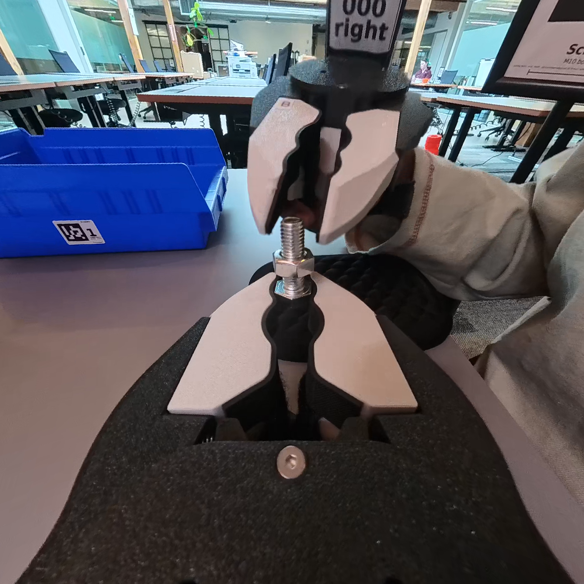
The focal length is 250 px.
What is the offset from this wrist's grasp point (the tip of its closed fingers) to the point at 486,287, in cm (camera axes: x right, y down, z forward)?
(20.3, 0.4, 11.1)

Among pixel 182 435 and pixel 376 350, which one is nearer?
pixel 182 435

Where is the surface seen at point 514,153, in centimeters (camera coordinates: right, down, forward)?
(338.0, -209.7, 371.7)

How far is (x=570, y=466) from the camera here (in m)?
0.148

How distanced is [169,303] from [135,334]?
0.041 m

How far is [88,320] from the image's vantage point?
0.725ft

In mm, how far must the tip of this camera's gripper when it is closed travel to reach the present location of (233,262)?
167

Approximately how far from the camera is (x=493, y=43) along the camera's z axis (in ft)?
14.570

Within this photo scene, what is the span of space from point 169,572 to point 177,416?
29 millimetres

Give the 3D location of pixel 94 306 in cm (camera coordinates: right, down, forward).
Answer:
(-19.0, 1.4, 23.5)

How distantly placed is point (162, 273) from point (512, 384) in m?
0.346

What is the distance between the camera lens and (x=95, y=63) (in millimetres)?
4876

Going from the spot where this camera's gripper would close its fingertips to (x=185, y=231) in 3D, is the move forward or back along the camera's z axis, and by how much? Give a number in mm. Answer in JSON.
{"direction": "forward", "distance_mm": 146}

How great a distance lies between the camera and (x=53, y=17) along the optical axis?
4226 millimetres

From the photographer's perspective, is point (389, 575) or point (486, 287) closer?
point (389, 575)

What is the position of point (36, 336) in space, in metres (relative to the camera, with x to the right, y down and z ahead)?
(-0.214, 0.038, 0.206)

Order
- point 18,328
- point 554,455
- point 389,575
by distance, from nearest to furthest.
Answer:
point 389,575 < point 554,455 < point 18,328

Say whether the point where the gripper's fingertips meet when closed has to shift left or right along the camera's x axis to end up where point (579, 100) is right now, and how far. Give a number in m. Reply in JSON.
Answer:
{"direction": "right", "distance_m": 0.470}

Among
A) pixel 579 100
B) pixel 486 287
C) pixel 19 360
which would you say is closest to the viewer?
pixel 19 360

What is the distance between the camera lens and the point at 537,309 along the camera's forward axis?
0.240 metres

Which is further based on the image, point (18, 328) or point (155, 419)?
point (18, 328)

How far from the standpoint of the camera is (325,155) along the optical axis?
0.160 m

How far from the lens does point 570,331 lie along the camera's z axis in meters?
0.166

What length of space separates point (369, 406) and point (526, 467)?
159 mm

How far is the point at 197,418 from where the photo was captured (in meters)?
0.062

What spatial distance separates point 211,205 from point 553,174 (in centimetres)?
34.9
